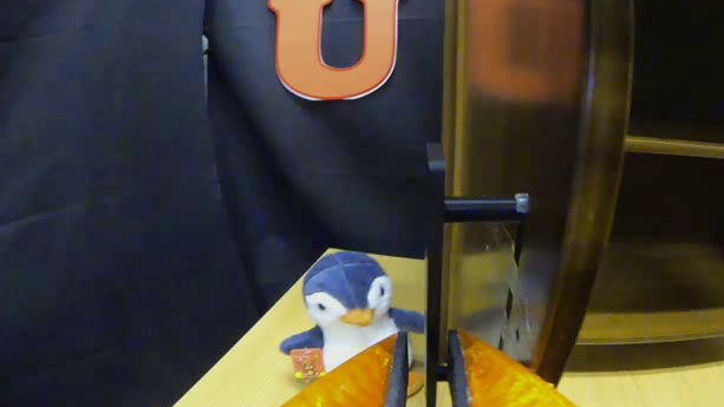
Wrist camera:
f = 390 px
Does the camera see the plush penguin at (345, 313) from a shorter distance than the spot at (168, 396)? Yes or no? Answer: yes
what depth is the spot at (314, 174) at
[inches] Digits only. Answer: 31.6
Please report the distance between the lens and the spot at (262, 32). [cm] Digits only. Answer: 68.9
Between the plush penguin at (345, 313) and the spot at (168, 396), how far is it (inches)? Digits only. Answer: 25.3
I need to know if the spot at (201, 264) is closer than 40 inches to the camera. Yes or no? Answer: yes
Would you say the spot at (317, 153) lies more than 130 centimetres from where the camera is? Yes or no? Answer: no
